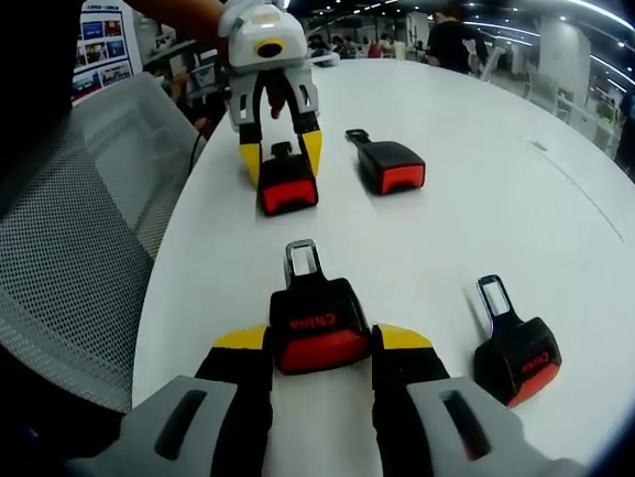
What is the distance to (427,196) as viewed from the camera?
214 mm

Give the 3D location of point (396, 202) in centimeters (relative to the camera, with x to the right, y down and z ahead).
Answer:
(7.6, -3.4, 21.2)

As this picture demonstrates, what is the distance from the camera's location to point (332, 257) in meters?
0.18

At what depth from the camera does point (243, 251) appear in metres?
0.19

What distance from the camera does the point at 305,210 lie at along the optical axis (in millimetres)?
216

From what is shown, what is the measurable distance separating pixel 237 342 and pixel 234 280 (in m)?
0.09

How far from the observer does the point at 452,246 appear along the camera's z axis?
0.17m

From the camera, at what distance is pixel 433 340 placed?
0.12 meters

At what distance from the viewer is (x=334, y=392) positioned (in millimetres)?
110

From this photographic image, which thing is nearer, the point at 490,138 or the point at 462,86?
the point at 490,138

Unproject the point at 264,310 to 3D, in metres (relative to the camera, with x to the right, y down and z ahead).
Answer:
(-0.036, 0.049, 0.151)

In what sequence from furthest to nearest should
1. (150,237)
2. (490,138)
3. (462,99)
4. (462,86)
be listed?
(462,86) > (462,99) > (490,138) > (150,237)

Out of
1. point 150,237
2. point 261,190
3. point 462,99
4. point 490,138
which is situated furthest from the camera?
point 462,99

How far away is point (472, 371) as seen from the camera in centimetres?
10.2

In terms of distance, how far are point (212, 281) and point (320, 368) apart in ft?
0.36

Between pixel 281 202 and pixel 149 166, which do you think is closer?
pixel 281 202

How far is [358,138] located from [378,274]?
8.13 inches

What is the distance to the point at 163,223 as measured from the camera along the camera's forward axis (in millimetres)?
253

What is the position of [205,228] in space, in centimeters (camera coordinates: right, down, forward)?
(-11.2, -0.9, 21.4)

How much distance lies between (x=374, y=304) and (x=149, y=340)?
17.2cm

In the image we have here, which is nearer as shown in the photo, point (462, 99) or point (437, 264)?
point (437, 264)

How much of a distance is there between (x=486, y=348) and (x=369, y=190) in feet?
0.59

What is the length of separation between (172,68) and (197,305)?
283.0cm
